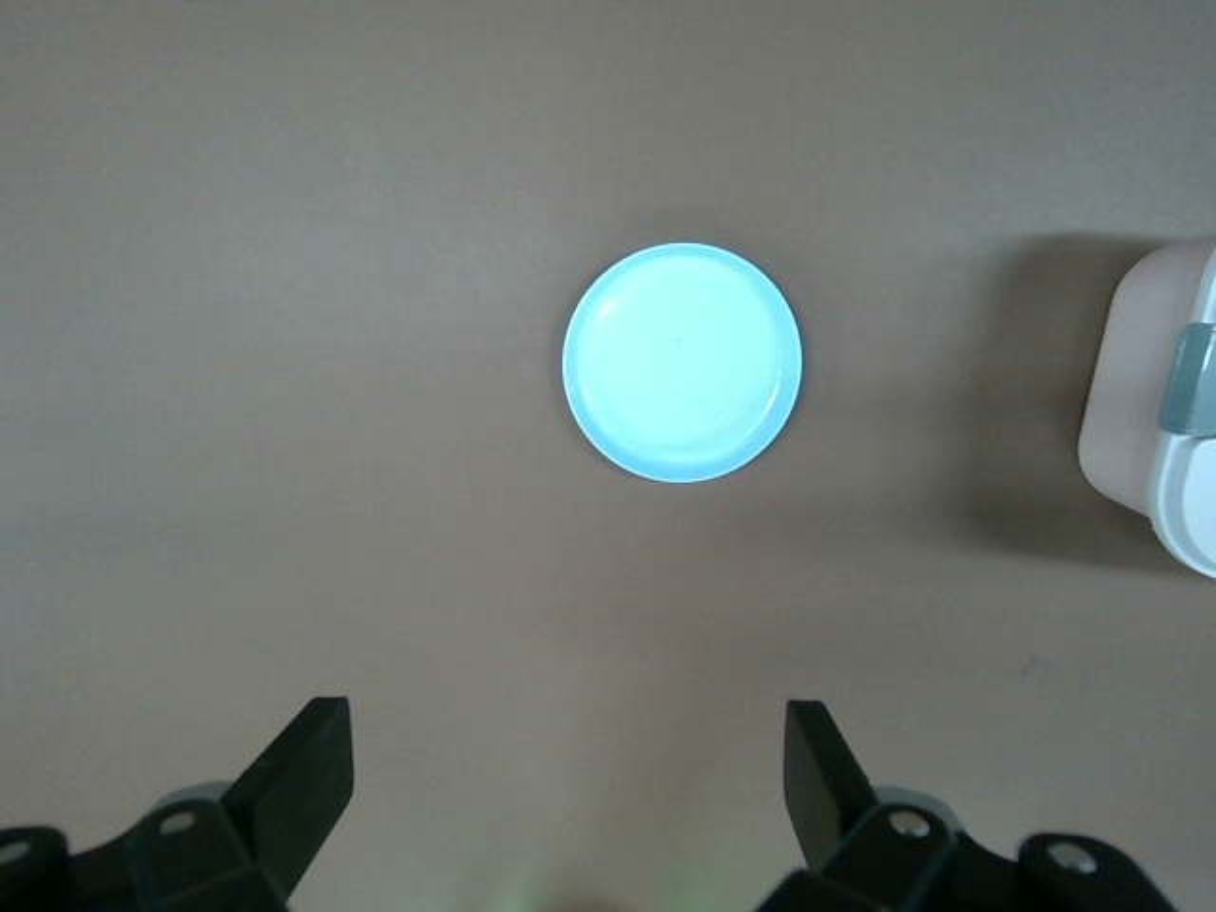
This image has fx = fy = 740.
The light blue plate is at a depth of fifty-nine centimetres.
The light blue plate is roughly nineteen centimetres across.
